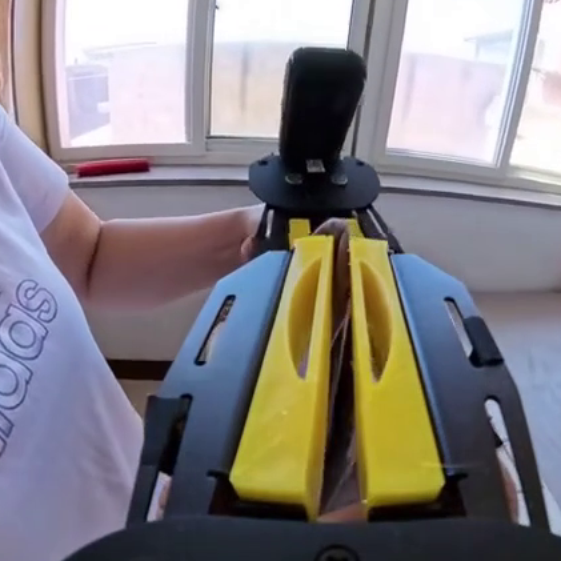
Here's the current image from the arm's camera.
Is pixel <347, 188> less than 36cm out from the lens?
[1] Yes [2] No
1
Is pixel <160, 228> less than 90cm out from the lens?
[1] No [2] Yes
2
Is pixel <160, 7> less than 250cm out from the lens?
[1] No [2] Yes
2
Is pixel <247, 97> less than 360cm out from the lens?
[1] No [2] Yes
2
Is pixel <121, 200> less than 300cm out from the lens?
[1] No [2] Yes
2
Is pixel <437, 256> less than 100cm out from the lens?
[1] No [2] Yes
1
